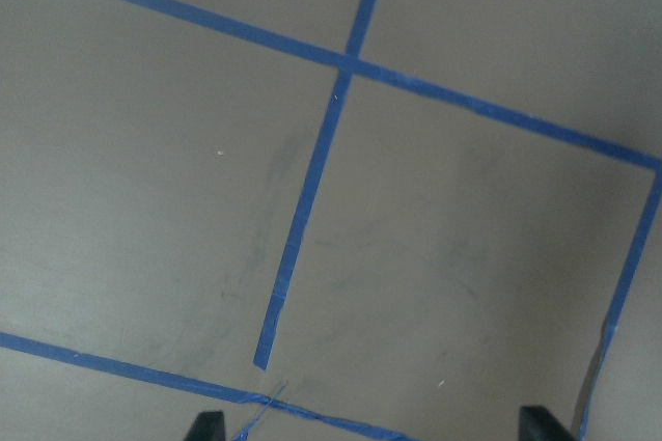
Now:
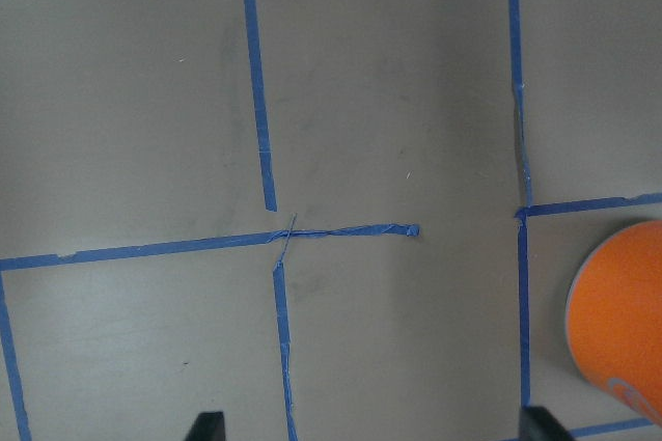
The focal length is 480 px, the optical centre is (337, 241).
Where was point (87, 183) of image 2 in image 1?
[44, 255]
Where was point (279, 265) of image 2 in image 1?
[243, 434]
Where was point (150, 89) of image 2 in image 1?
[168, 173]
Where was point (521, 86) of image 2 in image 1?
[614, 328]
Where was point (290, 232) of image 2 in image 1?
[271, 401]
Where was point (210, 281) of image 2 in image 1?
[149, 424]
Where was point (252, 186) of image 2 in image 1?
[247, 330]
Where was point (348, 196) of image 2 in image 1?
[358, 383]
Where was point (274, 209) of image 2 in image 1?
[263, 366]
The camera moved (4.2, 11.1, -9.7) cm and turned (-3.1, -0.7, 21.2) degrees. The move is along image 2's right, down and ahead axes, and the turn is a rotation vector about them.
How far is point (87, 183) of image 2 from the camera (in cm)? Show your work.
In image 1: (44, 255)
Lens distortion: small
Without the rotation = (44, 255) rotated by (3.1, 0.7, -21.2) degrees = (73, 332)
Shift in y = 332 − 183 = 149 px
Pixels from centre = 332 − 241 = 91 px
Depth = (focal length × move down − pixels from centre × move ahead) / shift = (480 × 11.1 − 91 × (-9.7)) / 149 = (5328 − (-882.7)) / 149 = 6210.7 / 149 = 41.7 cm
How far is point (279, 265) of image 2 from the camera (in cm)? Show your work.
In image 1: (243, 434)
Lens distortion: small
Without the rotation = (243, 434) rotated by (3.1, 0.7, -21.2) degrees = (321, 424)
Shift in y = 424 − 265 = 159 px
Pixels from centre = 424 − 241 = 183 px
Depth = (focal length × move down − pixels from centre × move ahead) / shift = (480 × 11.1 − 183 × (-9.7)) / 159 = (5328 − (-1775.1)) / 159 = 7103.1 / 159 = 44.7 cm
